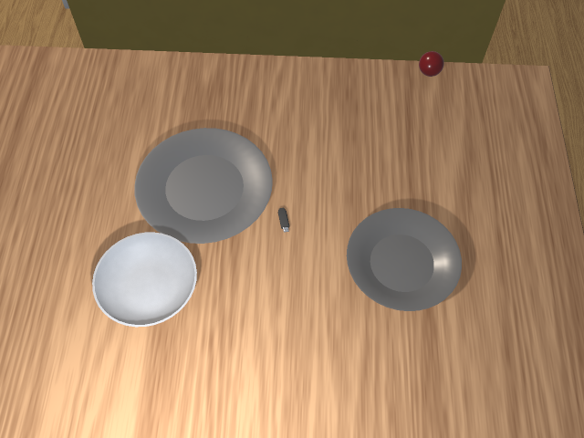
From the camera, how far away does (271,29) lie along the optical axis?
155.9cm

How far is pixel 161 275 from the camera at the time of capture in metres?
0.931

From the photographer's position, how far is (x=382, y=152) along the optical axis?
3.438ft

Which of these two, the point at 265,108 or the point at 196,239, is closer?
the point at 196,239

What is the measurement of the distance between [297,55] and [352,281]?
865mm

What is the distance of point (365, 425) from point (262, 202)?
14.12 inches

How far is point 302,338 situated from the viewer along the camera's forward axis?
890 mm

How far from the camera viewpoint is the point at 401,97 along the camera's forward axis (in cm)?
110.7

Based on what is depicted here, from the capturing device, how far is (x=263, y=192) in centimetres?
99.2

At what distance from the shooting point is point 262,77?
112.7 cm

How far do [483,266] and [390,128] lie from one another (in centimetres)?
28.2

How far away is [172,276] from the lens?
93.0 cm

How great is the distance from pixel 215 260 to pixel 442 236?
1.107 feet

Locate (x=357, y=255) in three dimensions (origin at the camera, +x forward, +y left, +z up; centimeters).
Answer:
(93.9, -9.5, -5.3)

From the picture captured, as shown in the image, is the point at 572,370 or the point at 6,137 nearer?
the point at 572,370

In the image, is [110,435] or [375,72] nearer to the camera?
[110,435]

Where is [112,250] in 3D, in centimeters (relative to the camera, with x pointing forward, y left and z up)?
(92.3, 25.8, -4.5)
